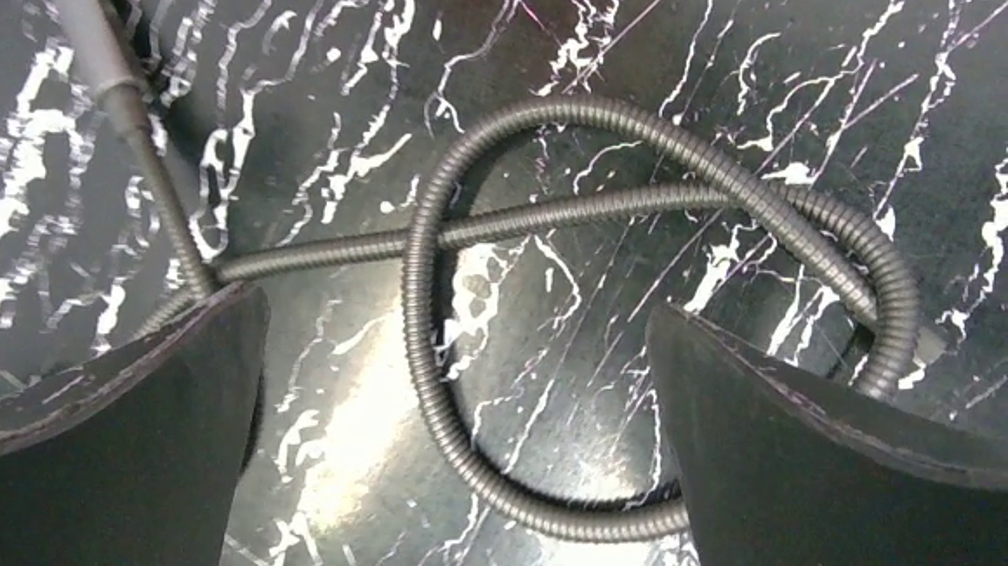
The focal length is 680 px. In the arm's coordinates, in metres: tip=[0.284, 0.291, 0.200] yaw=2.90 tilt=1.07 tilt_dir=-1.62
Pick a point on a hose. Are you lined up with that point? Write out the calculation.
Hose: at (887, 301)
Going straight down, the gripper lands at: (579, 330)
Gap right in the picture ≈ 0.121 m
Gap up in the picture ≈ 0.009 m
Picture right, in the arm's axes = (cos(yaw), sin(yaw)) = (cos(2.90), sin(2.90)) = (-0.971, 0.239)
Picture up, in the arm's axes = (-sin(yaw), cos(yaw)) = (-0.239, -0.971)
Move = gap right * picture right + gap up * picture up = 0.121 * (-0.971, 0.239) + 0.009 * (-0.239, -0.971) = (-0.120, 0.020) m
Target = tip + move = (0.284, 0.291) + (-0.120, 0.020) = (0.164, 0.311) m
Distance to move = sqrt((-0.120)^2 + 0.020^2) = 0.122 m
Lined up (within 0.02 m)? 0.122 >= 0.02, so no
